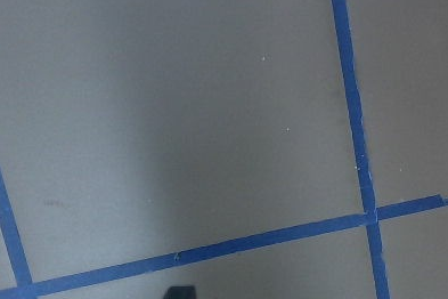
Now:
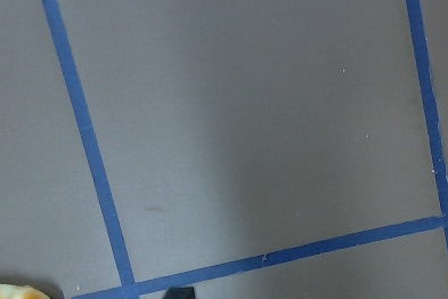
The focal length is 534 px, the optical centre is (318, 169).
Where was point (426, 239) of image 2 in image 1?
[348, 237]
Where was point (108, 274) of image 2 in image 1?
[2, 274]
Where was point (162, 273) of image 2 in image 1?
[63, 272]
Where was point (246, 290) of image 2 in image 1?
[156, 291]
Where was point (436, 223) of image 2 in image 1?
[357, 220]
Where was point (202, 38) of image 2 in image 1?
[107, 18]
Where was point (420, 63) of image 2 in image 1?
[343, 54]
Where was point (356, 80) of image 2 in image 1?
[276, 70]
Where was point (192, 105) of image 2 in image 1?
[96, 91]
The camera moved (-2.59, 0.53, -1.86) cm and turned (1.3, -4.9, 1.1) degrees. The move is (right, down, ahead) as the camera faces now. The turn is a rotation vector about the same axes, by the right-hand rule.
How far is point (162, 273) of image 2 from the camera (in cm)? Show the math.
In image 1: (63, 272)
Lens distortion: small
With the camera's turn undone = (63, 272) rotated by (-1.3, 4.9, -1.1) degrees = (118, 285)
Shift in x = 118 - 162 = -44 px
Pixels from centre = 118 - 318 = -200 px
Depth = (focal length · move right - pixels from centre · move ahead) / shift = (534 · (-2.59) - (-200) · (-1.86)) / (-44) = (-1383.06 - 372) / (-44) = -1755.06 / (-44) = 39.9 cm
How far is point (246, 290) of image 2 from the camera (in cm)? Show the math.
In image 1: (156, 291)
Lens distortion: small
With the camera's turn undone = (156, 291) rotated by (-1.3, 4.9, -1.1) degrees = (206, 304)
Shift in x = 206 - 246 = -40 px
Pixels from centre = 206 - 318 = -112 px
Depth = (focal length · move right - pixels from centre · move ahead) / shift = (534 · (-2.59) - (-112) · (-1.86)) / (-40) = (-1383.06 - 208.32) / (-40) = -1591.38 / (-40) = 39.8 cm
